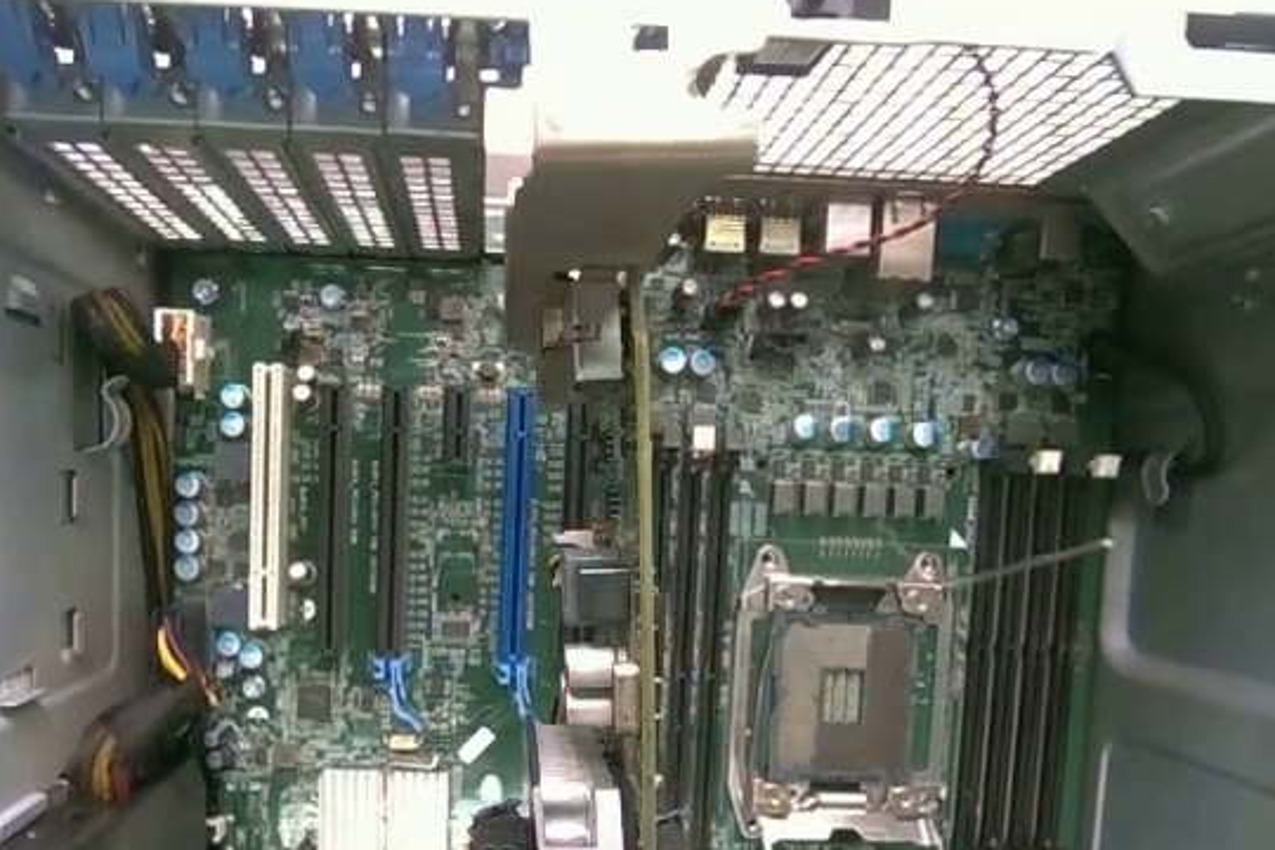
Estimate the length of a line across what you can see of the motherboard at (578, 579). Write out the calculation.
Physical span: about 31.8 cm
Edges: (176, 566), (1096, 596)
Apparent span = sqrt((1096 - 176)^2 + (596 - 566)^2) = 920 px
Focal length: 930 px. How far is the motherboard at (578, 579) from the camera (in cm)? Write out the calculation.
Distance from the camera = focal length * physical span / apparent span = 930 * 31.8 / 920 = 32.1 cm
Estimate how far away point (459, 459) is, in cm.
30.9
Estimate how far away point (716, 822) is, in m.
0.33
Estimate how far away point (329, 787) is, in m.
0.32
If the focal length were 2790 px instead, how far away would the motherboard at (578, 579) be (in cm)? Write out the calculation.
Distance from the camera = focal length * physical span / apparent span = 2790 * 31.8 / 920 = 96.4 cm
